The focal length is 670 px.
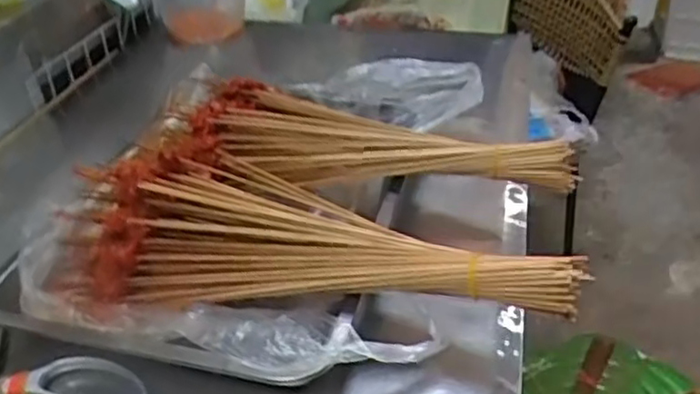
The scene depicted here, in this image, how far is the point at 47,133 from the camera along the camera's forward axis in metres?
0.88

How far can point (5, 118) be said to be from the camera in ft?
2.65

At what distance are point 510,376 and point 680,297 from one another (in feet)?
4.34

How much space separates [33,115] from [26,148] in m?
0.04

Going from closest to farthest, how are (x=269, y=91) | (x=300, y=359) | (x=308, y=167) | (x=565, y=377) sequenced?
(x=300, y=359) → (x=308, y=167) → (x=269, y=91) → (x=565, y=377)

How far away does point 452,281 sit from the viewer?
467 millimetres

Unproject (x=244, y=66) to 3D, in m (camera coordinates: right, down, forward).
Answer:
(-0.183, -0.226, 1.163)

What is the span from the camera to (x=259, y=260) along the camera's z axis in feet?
1.66

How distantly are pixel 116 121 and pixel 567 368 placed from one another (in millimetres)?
816

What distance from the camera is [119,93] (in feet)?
3.27

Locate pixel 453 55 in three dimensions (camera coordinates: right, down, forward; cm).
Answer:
(17.1, -23.4, 111.5)

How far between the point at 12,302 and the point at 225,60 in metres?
0.68

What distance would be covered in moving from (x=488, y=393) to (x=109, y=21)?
0.81 meters

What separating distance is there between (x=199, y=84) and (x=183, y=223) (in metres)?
0.28

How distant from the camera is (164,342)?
46.4 cm

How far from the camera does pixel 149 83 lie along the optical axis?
3.520ft

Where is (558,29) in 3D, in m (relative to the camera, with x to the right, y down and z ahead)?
(0.572, -0.460, 1.843)

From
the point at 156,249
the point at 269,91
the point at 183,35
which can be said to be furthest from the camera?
the point at 183,35

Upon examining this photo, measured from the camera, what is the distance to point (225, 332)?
1.513ft

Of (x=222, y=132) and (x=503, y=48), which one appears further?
(x=503, y=48)

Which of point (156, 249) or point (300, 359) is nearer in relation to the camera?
point (300, 359)

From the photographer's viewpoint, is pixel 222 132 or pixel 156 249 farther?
pixel 222 132

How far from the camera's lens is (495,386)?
0.49 meters
